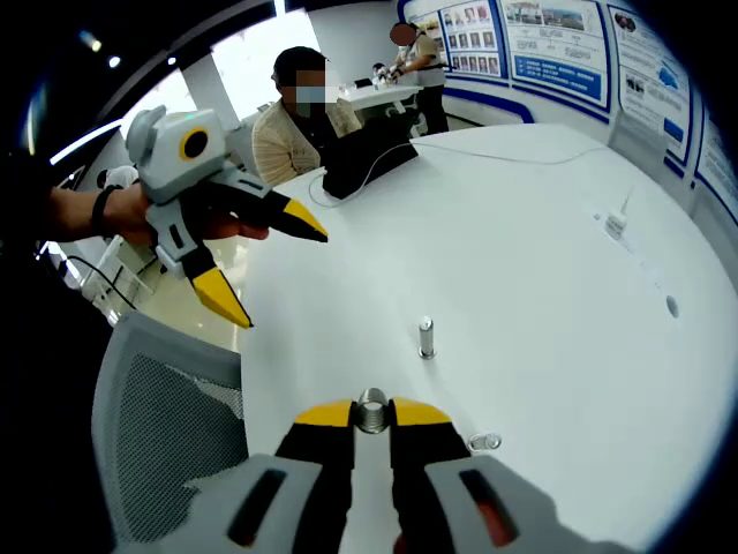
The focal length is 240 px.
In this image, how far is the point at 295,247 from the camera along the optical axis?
37.5cm

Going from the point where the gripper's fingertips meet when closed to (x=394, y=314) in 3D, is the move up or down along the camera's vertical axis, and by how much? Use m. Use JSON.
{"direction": "up", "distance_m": 0.031}

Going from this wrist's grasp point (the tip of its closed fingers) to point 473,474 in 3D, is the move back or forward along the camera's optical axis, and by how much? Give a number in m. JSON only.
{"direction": "back", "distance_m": 0.079}

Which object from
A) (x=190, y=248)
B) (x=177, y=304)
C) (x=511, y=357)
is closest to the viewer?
(x=190, y=248)

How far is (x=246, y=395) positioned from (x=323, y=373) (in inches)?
4.03

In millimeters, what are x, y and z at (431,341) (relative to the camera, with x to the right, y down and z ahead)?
(49, 46, 195)

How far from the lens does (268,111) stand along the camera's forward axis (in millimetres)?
606

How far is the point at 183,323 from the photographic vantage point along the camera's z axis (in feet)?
4.930

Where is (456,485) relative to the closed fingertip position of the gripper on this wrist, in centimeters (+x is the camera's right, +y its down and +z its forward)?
(1.7, -1.1, -8.2)

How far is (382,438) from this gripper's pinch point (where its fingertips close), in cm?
9.2

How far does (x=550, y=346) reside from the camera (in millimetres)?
192

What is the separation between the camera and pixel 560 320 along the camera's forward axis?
8.06 inches

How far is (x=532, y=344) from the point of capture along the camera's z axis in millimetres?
200

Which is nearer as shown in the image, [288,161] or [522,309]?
[522,309]

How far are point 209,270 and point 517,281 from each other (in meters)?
0.298

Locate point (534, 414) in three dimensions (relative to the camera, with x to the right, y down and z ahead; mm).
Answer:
(144, 115, 159)

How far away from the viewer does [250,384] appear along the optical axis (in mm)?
240

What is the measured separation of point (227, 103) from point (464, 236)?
4.374 metres

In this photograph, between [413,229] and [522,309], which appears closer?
[522,309]

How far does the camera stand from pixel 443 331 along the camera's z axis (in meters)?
0.234

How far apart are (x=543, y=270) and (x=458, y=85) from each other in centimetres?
351.6

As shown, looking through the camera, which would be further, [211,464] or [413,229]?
[413,229]

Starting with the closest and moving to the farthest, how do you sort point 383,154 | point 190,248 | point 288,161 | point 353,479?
point 190,248, point 353,479, point 383,154, point 288,161

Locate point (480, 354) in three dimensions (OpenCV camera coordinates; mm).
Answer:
(102, 66, 210)

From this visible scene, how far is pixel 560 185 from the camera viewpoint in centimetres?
34.4

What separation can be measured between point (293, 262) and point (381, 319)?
0.175 metres

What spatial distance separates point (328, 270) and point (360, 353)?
0.433ft
